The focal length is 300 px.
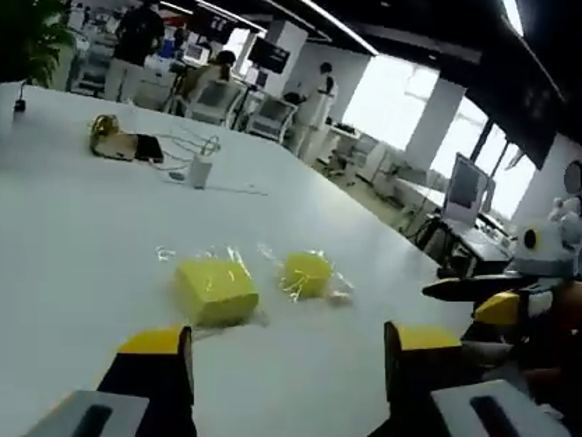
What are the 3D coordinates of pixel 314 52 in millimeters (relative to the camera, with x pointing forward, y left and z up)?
(6536, -604, 4125)

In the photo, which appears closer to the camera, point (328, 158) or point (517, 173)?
point (517, 173)

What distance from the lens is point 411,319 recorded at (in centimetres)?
52.0

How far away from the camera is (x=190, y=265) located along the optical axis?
0.346 meters

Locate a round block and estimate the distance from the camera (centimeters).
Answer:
(307, 272), 46.1 centimeters

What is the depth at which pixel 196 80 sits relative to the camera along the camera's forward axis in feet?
8.330

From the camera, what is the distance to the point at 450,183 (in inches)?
37.80

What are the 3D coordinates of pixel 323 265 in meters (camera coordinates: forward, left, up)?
(0.490, -0.054, -0.080)

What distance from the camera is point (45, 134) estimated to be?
488 mm

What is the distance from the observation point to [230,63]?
257.4cm

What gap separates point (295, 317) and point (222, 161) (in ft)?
1.941

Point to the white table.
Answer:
(4, 232)

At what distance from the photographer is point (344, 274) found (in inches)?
22.78

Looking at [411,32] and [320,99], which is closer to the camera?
[320,99]

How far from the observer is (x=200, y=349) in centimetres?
29.1

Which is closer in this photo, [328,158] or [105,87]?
[105,87]

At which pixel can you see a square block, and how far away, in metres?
[217,289], 0.331 metres

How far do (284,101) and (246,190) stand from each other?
2873 millimetres

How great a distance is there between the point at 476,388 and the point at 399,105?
5910 millimetres

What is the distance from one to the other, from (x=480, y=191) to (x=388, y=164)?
431.4 cm
